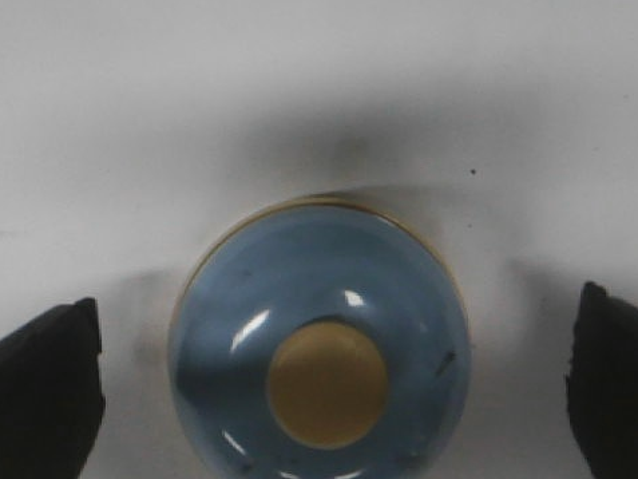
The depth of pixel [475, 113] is 0.155 metres.
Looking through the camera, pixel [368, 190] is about 0.155 metres away.
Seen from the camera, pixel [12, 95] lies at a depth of 0.153 metres.
